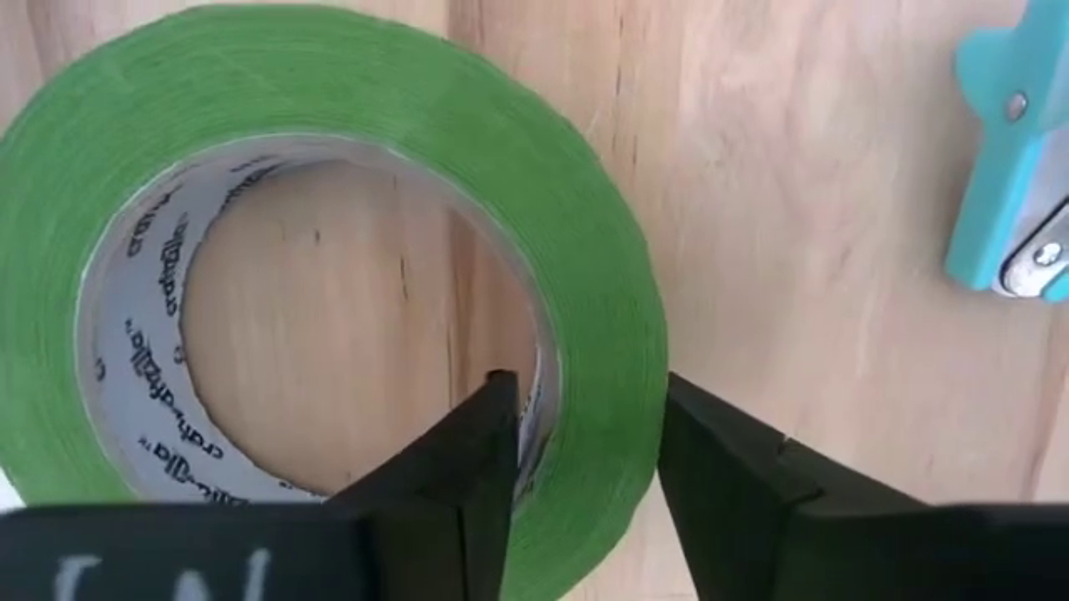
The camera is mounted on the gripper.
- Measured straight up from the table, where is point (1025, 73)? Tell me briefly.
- Its height is 1.6 centimeters.
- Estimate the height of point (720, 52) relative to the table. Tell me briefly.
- Its height is 0.0 centimeters.
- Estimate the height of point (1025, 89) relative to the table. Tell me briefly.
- Its height is 1.6 centimeters.
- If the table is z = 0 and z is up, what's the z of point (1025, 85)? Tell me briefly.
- It's 1.6 centimeters up.
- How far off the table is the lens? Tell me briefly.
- It's 11.2 centimeters up.
